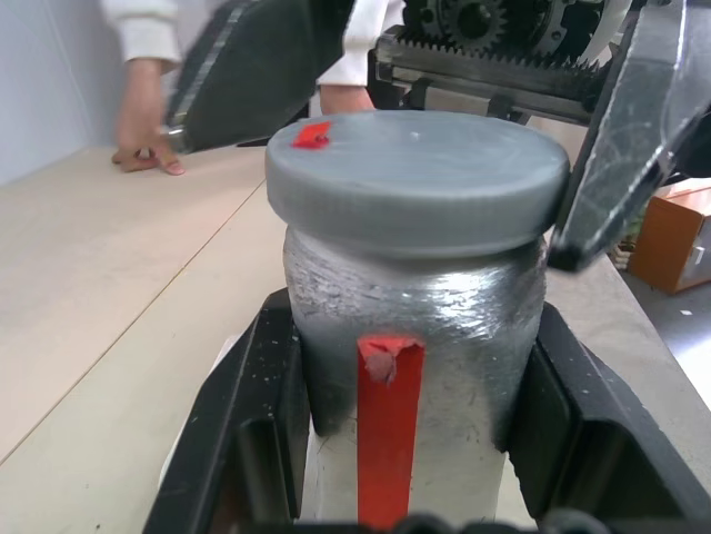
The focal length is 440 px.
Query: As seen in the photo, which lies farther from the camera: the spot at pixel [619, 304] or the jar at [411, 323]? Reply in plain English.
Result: I'd go with the spot at pixel [619, 304].
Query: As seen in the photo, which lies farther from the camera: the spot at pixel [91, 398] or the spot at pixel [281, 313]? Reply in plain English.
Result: I'd go with the spot at pixel [91, 398].
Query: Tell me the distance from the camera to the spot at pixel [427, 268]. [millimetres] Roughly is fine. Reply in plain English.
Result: About 57 millimeters from the camera.
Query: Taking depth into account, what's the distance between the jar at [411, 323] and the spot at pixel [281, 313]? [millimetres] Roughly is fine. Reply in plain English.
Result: About 27 millimeters.
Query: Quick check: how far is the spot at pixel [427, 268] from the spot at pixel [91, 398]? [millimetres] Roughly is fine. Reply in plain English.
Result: Best guess: 294 millimeters.
